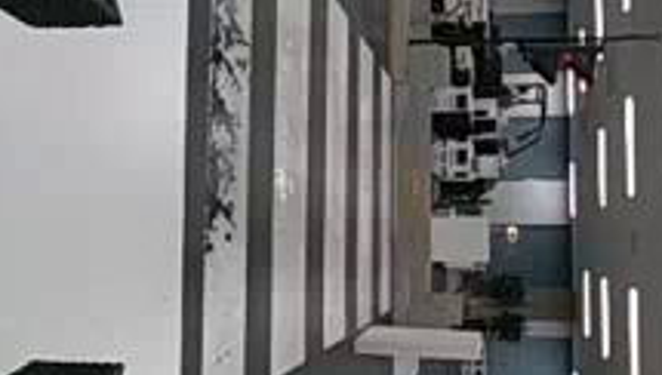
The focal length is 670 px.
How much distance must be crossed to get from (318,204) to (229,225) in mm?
1331

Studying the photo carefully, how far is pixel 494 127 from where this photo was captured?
31.564 feet

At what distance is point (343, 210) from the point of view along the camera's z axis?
4.55 m

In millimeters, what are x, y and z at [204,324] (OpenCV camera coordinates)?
(-459, 502, 2463)

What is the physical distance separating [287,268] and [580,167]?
9991mm

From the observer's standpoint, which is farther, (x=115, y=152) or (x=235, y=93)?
(x=235, y=93)

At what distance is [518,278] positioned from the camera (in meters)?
12.96

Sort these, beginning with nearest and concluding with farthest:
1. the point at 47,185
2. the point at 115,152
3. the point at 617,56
the point at 47,185 < the point at 115,152 < the point at 617,56

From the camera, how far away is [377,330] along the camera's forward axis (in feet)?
17.09

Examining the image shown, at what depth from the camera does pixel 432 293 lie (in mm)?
8143

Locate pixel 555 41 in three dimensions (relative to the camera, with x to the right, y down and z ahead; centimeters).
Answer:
(215.8, -140.5, 633.1)

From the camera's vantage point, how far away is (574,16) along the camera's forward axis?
11.94 meters

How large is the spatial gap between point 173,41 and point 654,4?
751.7 centimetres

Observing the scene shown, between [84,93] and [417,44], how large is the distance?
6.42 meters

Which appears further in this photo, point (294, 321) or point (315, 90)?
point (315, 90)

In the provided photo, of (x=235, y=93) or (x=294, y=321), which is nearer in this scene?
(x=235, y=93)

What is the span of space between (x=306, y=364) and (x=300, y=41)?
5.814 feet

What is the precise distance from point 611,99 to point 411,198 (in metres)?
4.05

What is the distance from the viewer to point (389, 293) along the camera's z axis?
6.37m

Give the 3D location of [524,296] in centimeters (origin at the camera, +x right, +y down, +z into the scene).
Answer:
(379.1, 213.7, 1290.4)

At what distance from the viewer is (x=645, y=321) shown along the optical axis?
294.65 inches

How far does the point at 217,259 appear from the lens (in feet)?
8.43

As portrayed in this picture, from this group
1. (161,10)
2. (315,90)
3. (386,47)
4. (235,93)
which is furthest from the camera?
(386,47)
